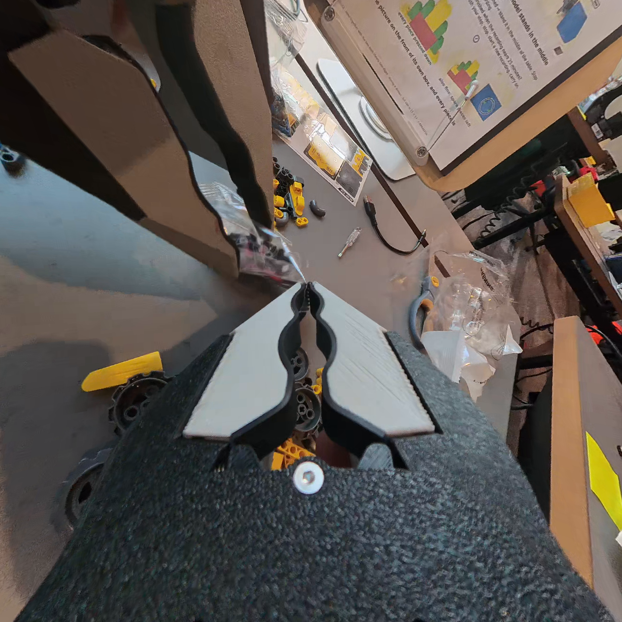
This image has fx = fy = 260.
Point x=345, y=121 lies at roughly 410 millimetres from the camera.
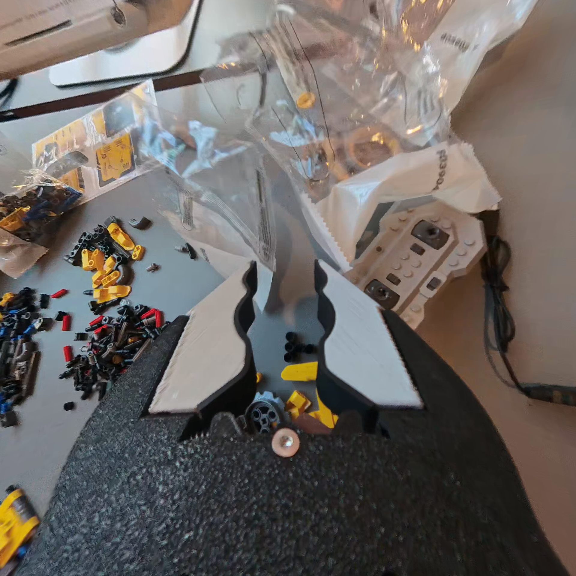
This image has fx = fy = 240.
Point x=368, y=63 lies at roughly 190 millimetres from the camera.
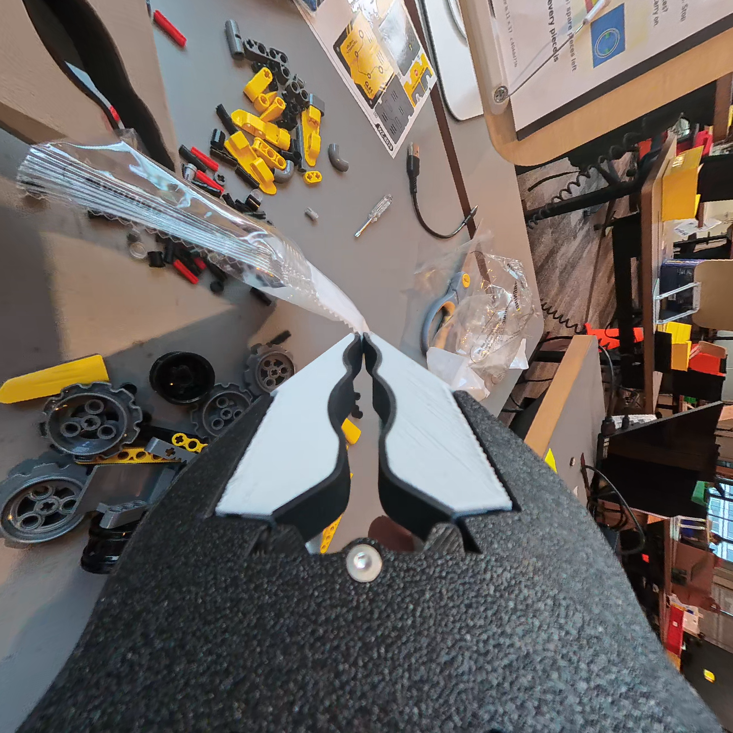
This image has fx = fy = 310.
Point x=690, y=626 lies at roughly 3470 millimetres from the camera.
